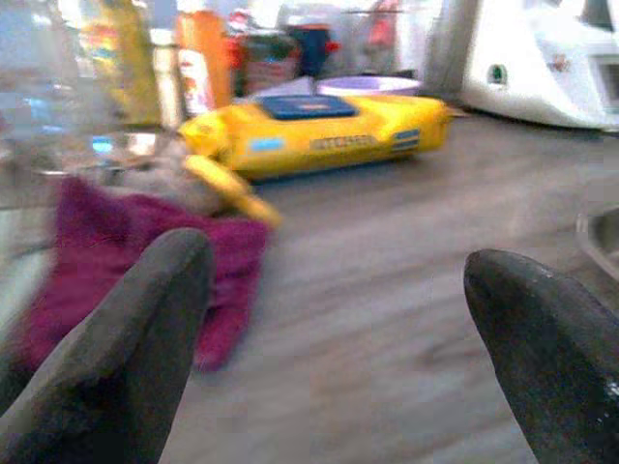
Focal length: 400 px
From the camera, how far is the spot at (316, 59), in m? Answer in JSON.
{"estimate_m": 0.563}
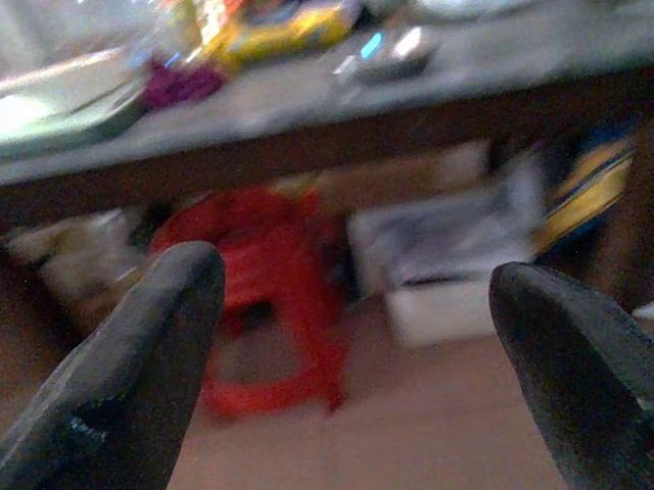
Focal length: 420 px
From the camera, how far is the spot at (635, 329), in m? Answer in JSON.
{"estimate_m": 0.067}
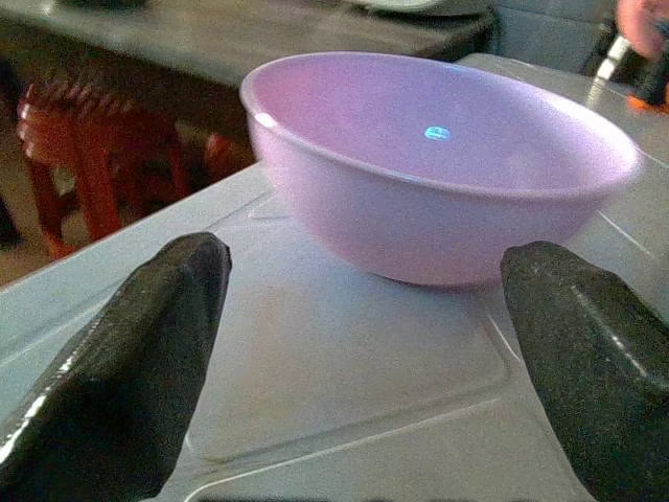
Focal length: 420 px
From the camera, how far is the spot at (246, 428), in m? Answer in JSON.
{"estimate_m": 0.110}
